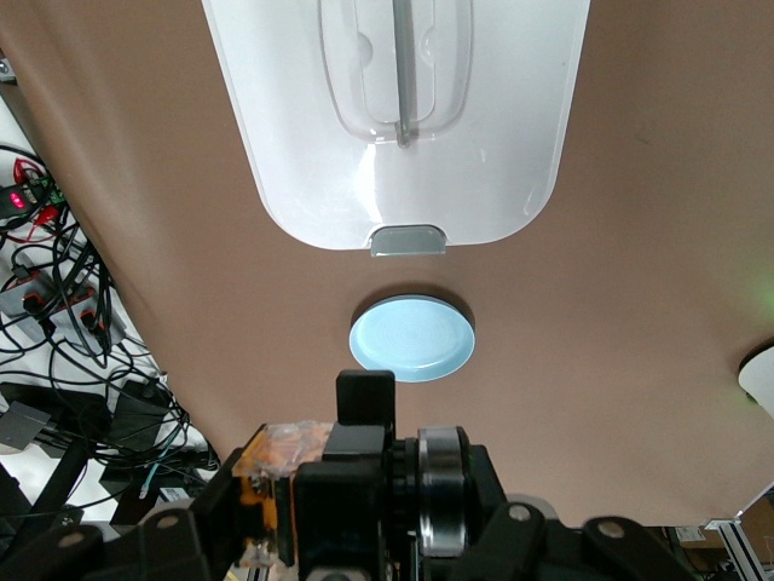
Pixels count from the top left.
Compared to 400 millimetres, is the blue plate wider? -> no
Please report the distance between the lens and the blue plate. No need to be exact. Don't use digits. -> seven hundred nine millimetres
